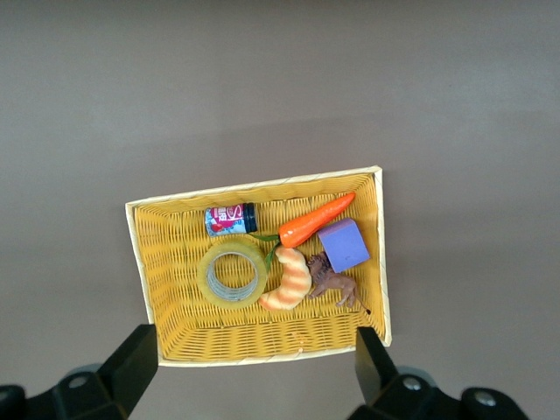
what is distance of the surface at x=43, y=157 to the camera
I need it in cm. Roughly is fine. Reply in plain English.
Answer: The camera sees the surface at x=43, y=157 at a depth of 56 cm.
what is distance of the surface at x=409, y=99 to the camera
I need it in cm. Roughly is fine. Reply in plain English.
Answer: The camera sees the surface at x=409, y=99 at a depth of 55 cm.
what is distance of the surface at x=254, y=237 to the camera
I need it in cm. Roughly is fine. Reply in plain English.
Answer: The camera sees the surface at x=254, y=237 at a depth of 58 cm.
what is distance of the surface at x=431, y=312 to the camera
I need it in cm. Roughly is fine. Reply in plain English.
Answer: The camera sees the surface at x=431, y=312 at a depth of 60 cm.
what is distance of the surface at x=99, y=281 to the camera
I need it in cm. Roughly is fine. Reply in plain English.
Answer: The camera sees the surface at x=99, y=281 at a depth of 60 cm.
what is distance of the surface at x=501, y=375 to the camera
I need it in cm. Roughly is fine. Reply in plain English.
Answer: The camera sees the surface at x=501, y=375 at a depth of 62 cm.
